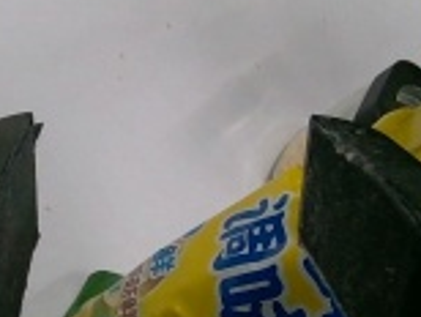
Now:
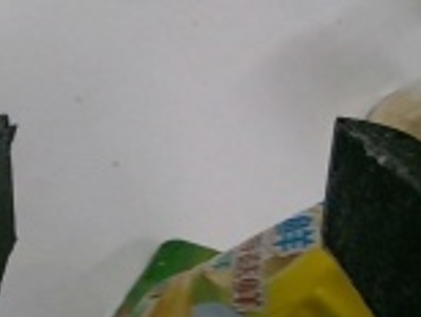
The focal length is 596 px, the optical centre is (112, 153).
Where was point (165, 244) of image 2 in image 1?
[92, 275]
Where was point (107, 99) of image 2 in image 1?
[40, 151]
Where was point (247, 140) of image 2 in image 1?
[170, 177]
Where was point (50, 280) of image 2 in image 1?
out of view
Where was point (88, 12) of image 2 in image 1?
[22, 75]
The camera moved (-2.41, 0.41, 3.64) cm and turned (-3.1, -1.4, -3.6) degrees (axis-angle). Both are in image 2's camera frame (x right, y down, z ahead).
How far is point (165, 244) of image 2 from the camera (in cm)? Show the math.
Match in image 1: (92, 275)
Lens distortion: small
Corrected for the turn = (92, 275) rotated by (3.1, 1.4, 3.6) degrees = (100, 241)
Shift in x = 100 - 165 = -65 px
Pixels from centre = 100 - 112 = -12 px
Depth = (focal length * move right - pixels from centre * move ahead) / shift = (596 * (-2.41) - (-12) * 3.64) / (-65) = (-1436.36 - (-43.68)) / (-65) = -1392.68 / (-65) = 21.4 cm
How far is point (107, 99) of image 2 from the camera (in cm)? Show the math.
Match in image 1: (40, 151)
Lens distortion: small
Corrected for the turn = (40, 151) rotated by (3.1, 1.4, 3.6) degrees = (56, 115)
Shift in x = 56 - 107 = -51 px
Pixels from centre = 56 - 112 = -56 px
Depth = (focal length * move right - pixels from centre * move ahead) / shift = (596 * (-2.41) - (-56) * 3.64) / (-51) = (-1436.36 - (-203.84)) / (-51) = -1232.52 / (-51) = 24.2 cm
